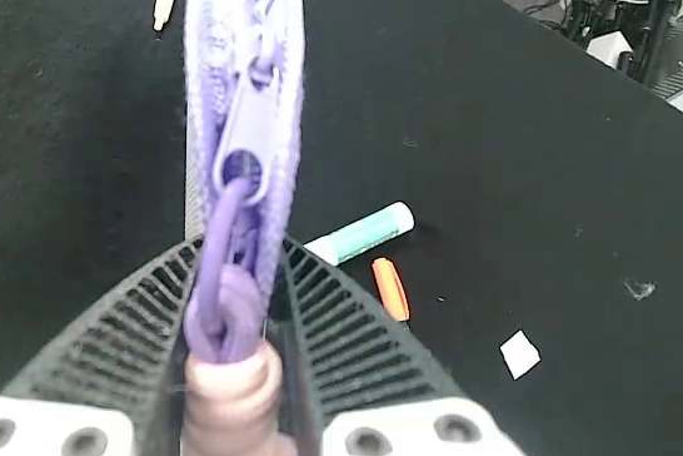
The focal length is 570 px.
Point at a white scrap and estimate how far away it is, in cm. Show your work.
Position in the image: (521, 355)
Edge pixels: (506, 364), (531, 344)
Size in pixels = √((531 - 506)² + (364 - 344)²) = 32 px
Actual size ≈ 2.1 cm
Depth = focal length · actual size / size in pixels = 570 · 2.1 / 32 = 37.4 cm
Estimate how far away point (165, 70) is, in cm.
40.4
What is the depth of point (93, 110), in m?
0.382
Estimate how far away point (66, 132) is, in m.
0.372
